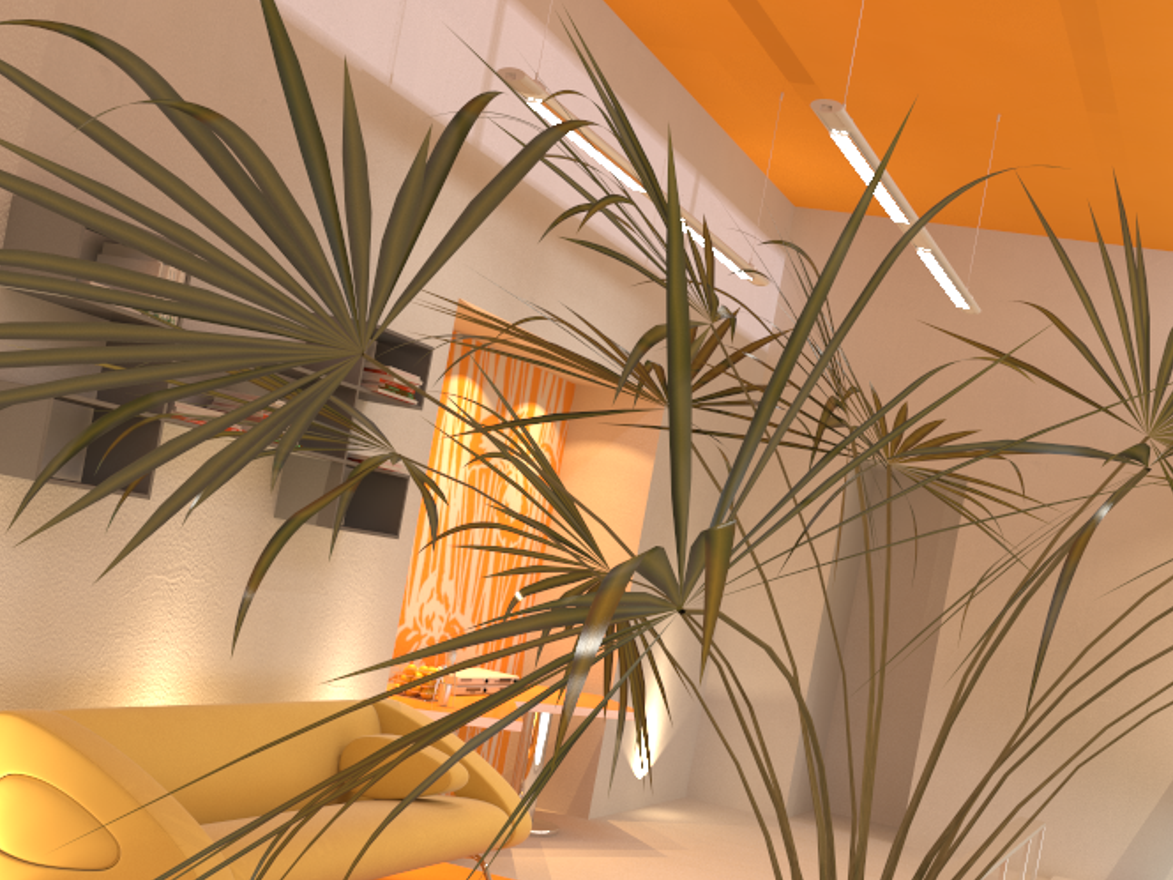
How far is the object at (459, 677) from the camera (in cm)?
811.2
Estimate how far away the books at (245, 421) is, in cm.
546.4
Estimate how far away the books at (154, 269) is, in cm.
485.7
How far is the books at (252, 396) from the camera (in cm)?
546.4
